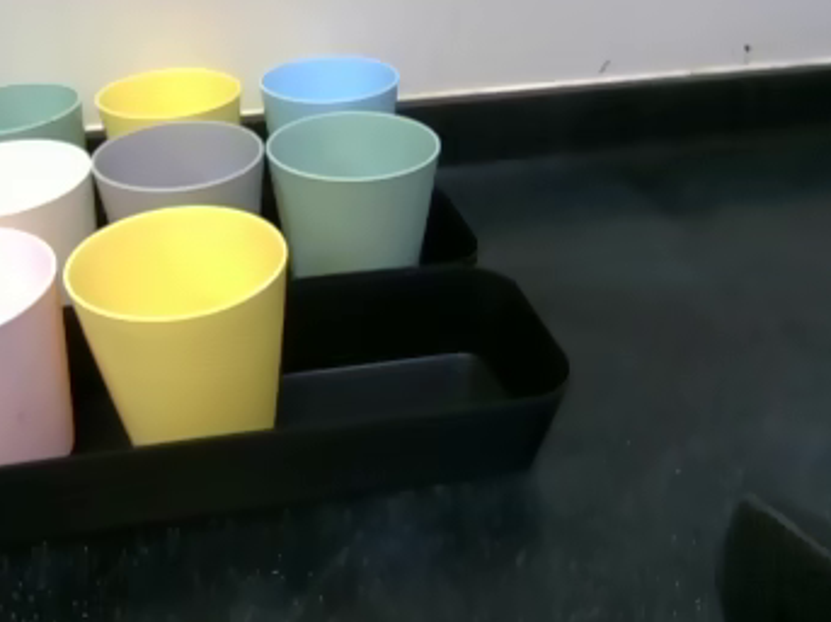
**I'm about to grab the yellow cup seen at x=173, y=274. How wide is it? A rough figure will do.**
6 cm

